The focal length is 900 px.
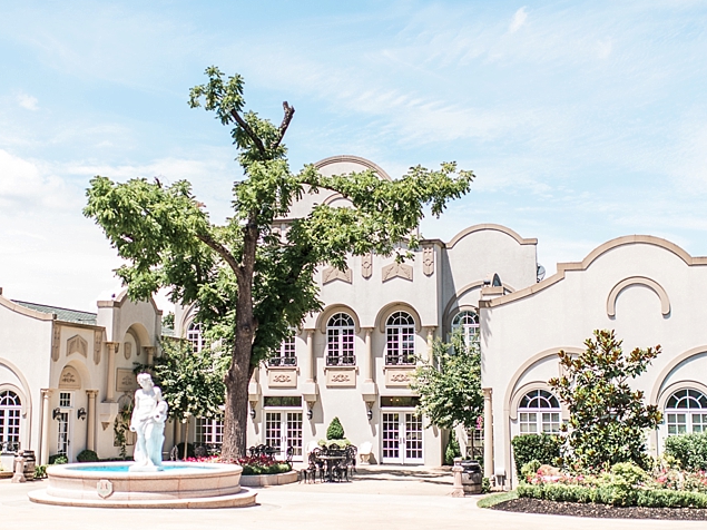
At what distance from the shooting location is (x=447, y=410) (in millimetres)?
26750

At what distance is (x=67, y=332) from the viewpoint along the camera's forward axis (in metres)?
27.8

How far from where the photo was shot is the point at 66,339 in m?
27.8

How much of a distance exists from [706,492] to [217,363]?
17275mm

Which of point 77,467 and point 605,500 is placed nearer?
point 605,500

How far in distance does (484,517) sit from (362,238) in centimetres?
966

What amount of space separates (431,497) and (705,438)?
6826mm

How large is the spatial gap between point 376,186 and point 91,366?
1163 cm

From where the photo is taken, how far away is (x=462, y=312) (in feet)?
105

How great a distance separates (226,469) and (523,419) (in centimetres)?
919

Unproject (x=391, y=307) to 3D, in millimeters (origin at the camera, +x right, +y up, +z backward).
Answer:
(1334, -1517, -32100)

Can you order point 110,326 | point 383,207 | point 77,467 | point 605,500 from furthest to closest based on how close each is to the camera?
point 110,326
point 383,207
point 77,467
point 605,500

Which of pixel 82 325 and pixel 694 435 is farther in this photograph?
pixel 82 325

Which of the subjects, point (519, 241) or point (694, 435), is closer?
point (694, 435)

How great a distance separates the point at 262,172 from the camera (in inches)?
905

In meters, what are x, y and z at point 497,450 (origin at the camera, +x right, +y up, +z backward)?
(3.77, -4.87, -23.93)

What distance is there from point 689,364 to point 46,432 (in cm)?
1829

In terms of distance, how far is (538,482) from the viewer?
18.3m

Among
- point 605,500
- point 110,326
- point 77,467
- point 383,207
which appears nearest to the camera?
point 605,500

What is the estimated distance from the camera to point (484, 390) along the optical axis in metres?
24.5

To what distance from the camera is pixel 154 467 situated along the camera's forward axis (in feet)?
59.3

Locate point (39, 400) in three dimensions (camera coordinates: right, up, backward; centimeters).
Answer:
(-948, -408, -2696)

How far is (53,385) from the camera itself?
88.7 ft
